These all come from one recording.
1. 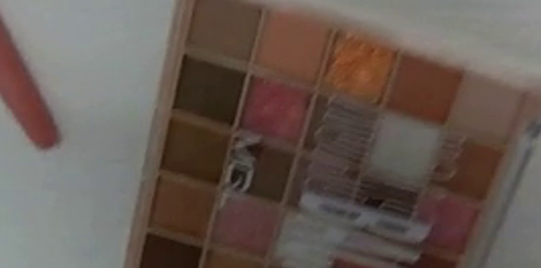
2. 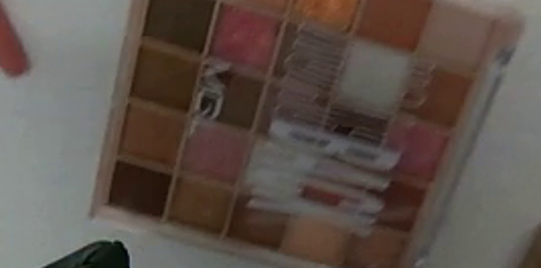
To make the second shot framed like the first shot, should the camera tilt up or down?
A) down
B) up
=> B) up
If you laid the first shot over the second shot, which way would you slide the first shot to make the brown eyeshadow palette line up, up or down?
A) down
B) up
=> B) up
